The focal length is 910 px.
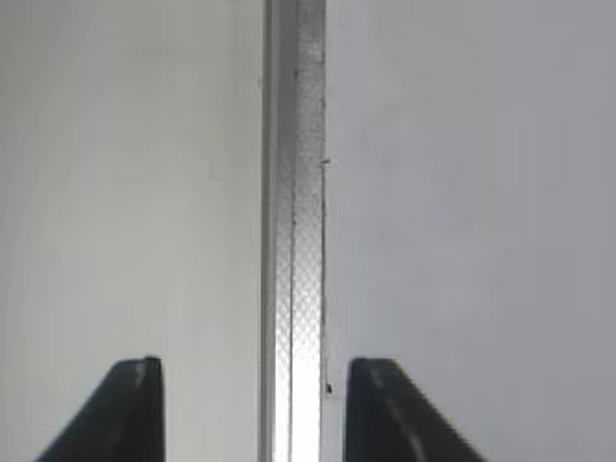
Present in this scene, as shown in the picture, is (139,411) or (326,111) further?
(326,111)

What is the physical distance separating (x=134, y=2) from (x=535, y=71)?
141 mm

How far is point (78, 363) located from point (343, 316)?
91 mm

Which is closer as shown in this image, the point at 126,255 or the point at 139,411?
the point at 139,411

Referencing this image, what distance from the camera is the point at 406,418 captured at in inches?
3.94

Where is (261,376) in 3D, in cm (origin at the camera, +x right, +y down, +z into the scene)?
(-1.6, 5.0, 31.3)

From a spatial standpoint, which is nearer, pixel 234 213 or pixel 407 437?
pixel 407 437

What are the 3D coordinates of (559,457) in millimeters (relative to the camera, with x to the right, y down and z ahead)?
(87, 79, 334)

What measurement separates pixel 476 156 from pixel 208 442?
5.30 inches

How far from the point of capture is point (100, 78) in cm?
29.6

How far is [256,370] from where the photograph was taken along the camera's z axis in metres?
0.31

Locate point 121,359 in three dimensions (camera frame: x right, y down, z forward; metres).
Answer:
(-0.063, 0.043, 0.303)

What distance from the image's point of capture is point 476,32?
0.32 meters

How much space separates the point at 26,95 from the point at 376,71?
11.8cm

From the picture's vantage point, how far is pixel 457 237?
0.32 metres

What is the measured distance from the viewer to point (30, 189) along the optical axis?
29.4 centimetres

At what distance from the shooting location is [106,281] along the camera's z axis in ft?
0.99

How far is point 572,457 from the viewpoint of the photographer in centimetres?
33.5

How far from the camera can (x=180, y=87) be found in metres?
0.30

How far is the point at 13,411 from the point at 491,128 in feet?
0.62

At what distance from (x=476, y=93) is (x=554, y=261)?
65 mm
